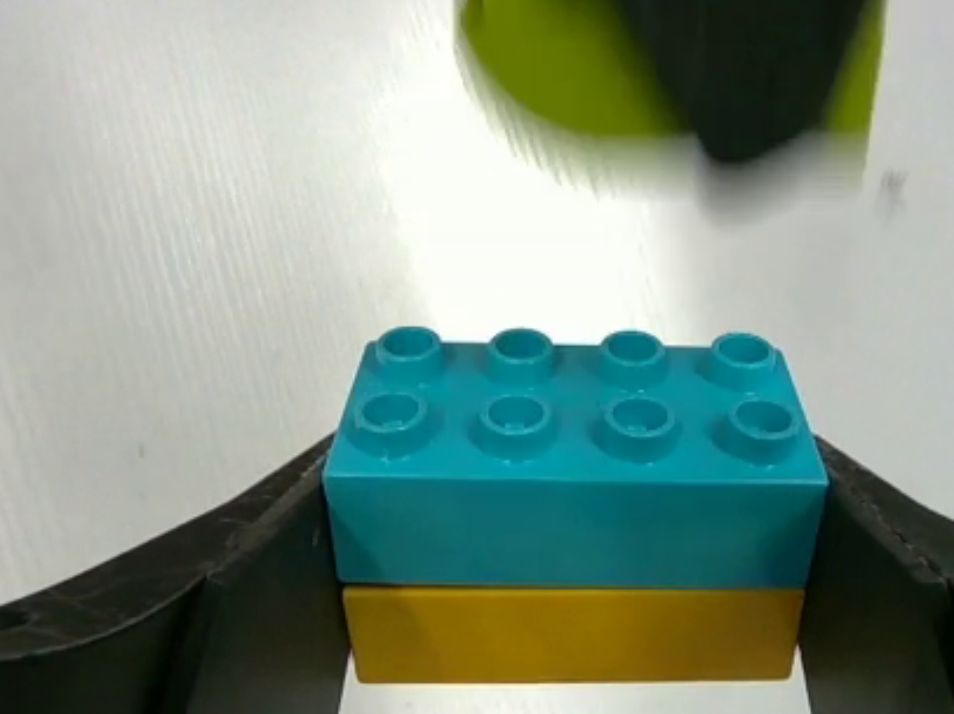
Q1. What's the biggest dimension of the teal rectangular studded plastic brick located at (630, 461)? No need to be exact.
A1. 64 mm

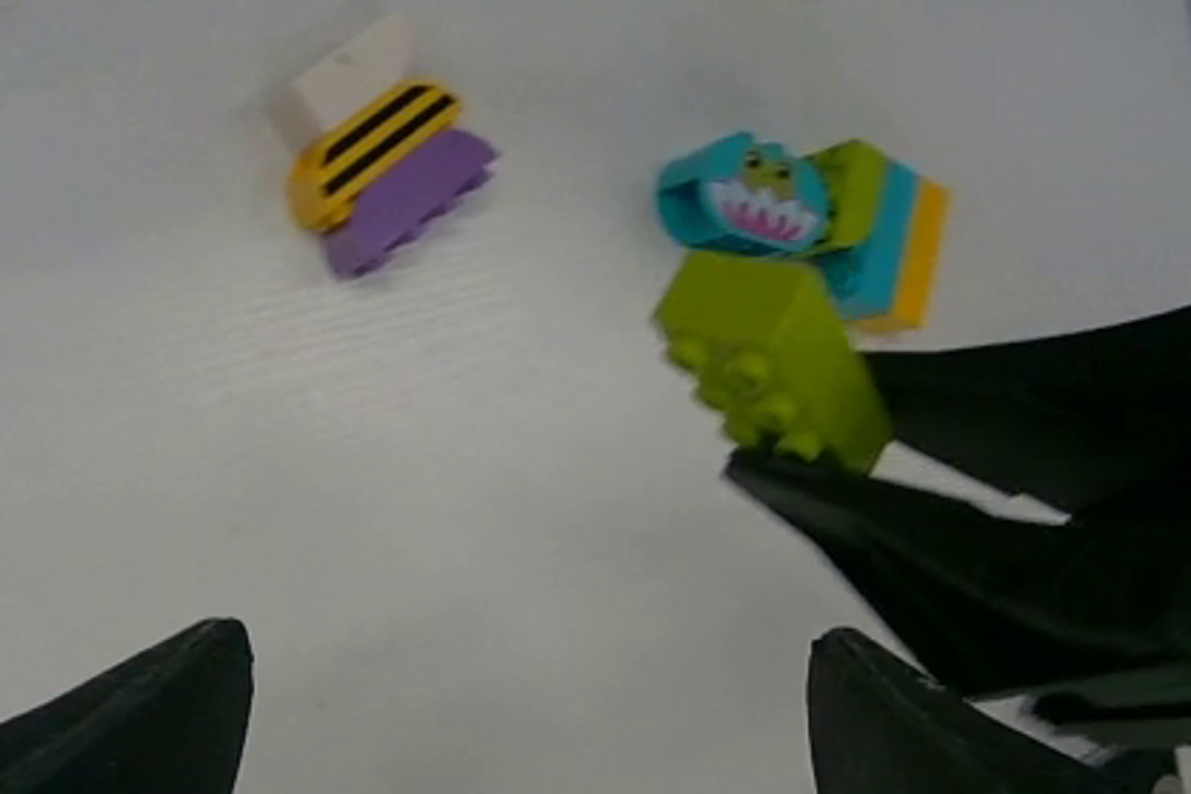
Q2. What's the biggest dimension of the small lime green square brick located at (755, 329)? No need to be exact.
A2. 50 mm

